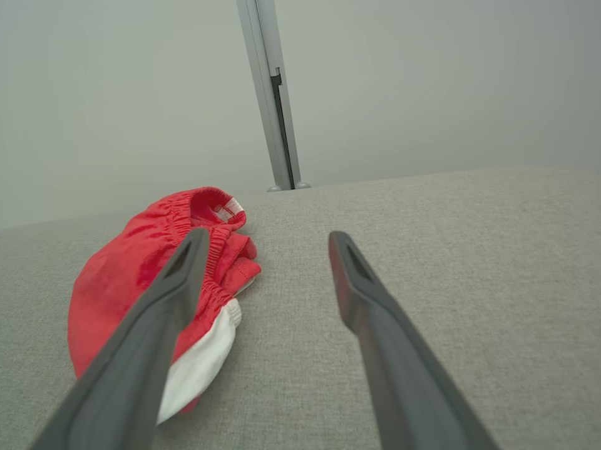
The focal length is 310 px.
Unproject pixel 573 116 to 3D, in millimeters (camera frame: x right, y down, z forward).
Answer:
(538, -214, 626)

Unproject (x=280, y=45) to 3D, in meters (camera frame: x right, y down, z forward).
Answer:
(-0.040, -0.353, 0.590)

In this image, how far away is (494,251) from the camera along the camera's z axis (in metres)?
0.268

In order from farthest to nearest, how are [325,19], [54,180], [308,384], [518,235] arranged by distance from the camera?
[54,180], [325,19], [518,235], [308,384]

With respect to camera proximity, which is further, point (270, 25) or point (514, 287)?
point (270, 25)

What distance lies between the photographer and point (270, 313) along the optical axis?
0.774ft

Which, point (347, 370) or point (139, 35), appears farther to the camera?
point (139, 35)

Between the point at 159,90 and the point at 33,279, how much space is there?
483 millimetres

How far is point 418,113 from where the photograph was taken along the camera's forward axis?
64.3cm

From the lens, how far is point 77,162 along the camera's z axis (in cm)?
74.8

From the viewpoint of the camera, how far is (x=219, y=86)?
0.635 metres

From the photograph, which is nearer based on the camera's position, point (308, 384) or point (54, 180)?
point (308, 384)

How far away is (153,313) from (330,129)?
65.2 cm

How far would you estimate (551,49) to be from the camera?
1.862 feet

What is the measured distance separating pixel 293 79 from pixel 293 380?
584 mm

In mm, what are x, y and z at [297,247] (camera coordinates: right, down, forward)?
(-3, 22, 304)

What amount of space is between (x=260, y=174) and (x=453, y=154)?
1.408ft

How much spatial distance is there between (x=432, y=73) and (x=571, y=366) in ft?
1.875

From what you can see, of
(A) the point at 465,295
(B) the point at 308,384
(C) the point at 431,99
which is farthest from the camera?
(C) the point at 431,99

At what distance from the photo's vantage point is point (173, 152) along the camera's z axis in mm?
718

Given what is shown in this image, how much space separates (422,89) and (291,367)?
1.985 feet

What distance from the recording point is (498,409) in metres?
0.167

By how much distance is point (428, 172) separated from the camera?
71.1 centimetres
